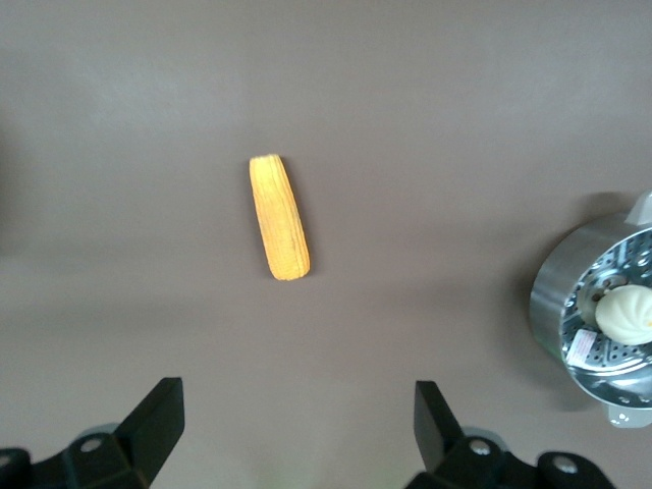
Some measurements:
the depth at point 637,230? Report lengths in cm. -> 43.8 cm
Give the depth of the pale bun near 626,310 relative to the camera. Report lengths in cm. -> 50.0 cm
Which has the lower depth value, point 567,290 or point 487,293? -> point 567,290
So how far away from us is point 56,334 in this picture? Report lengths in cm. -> 54.0 cm
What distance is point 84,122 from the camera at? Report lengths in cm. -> 47.5 cm
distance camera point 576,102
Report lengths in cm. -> 47.5 cm
